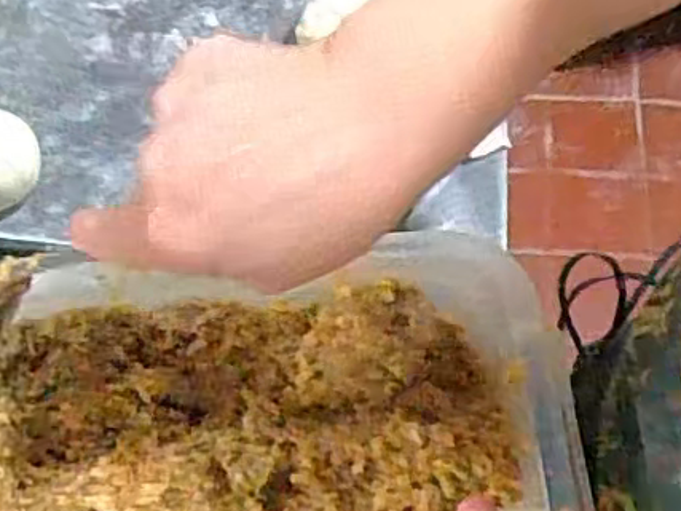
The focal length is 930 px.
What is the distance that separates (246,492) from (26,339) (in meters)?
0.129

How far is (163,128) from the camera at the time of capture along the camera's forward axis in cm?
30.1

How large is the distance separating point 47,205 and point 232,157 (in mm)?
358

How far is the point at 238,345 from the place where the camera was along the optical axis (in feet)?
1.485

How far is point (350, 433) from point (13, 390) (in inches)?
6.17

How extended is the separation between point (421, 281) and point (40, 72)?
1.221 ft

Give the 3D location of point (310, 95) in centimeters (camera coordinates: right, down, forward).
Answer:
(-1.0, -5.2, 30.3)

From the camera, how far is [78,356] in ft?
1.436

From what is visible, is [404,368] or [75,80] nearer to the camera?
[404,368]

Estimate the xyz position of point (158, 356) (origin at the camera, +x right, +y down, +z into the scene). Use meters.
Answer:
(-0.087, 0.048, 0.442)

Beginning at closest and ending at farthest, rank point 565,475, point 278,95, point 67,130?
1. point 278,95
2. point 565,475
3. point 67,130

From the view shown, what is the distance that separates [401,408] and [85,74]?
0.370 meters

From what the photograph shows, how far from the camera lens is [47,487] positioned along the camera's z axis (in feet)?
1.396

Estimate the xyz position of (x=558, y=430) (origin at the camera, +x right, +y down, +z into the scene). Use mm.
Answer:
(96, 77, 411)

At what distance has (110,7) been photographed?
0.684m

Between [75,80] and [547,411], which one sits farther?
[75,80]

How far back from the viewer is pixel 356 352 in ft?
1.387

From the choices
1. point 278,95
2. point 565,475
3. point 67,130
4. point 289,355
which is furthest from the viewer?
point 67,130

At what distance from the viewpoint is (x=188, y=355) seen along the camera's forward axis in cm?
44.6

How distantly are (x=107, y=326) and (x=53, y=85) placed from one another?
0.931 feet

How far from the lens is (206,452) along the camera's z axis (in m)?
0.420

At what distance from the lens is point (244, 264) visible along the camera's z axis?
0.304m

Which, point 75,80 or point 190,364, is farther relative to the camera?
point 75,80
